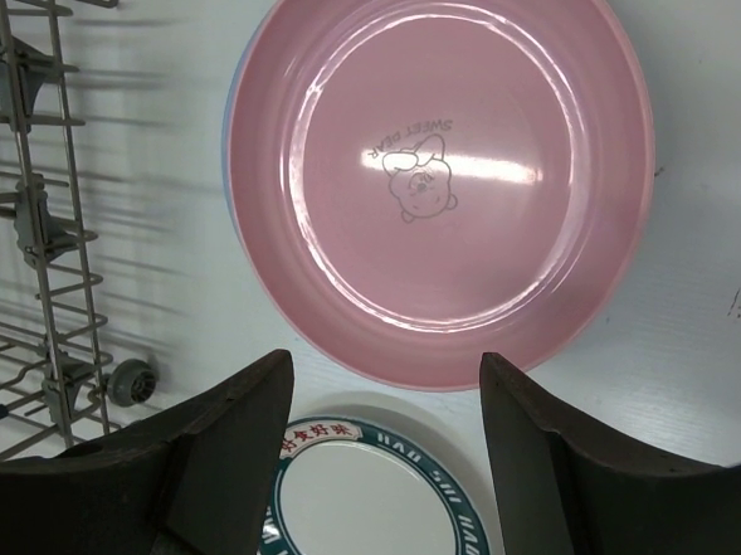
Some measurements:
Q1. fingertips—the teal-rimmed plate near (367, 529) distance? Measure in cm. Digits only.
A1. 23.8

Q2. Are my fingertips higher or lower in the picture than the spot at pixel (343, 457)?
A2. higher

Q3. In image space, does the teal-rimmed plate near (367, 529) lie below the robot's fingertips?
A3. yes

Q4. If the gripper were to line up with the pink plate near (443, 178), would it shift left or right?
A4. right

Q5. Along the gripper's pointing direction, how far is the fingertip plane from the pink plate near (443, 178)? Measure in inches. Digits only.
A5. 4.7

